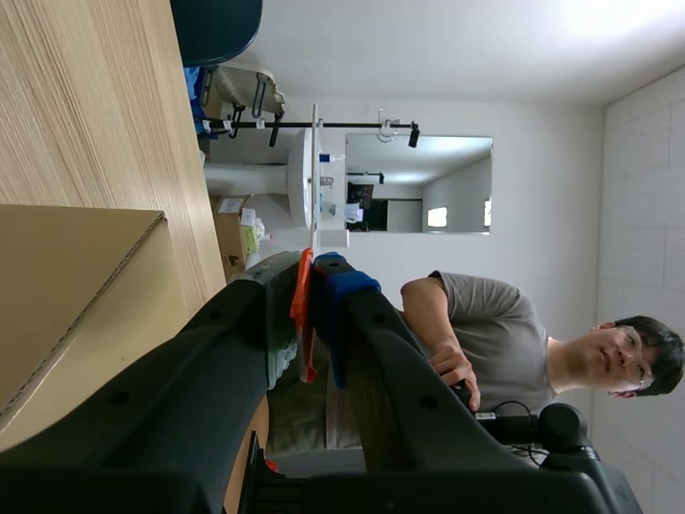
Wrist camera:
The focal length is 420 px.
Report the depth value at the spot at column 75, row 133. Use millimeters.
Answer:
Roughly 263 mm.
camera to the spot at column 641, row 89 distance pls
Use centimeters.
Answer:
It's roughly 207.7 cm from the lens.
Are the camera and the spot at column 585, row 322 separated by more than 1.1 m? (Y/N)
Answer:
Y
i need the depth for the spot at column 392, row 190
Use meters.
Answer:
Around 2.681 m.
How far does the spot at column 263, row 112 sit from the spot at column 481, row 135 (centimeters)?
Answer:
Approximately 122.9 cm.
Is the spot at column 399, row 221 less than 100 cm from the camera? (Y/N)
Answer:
N
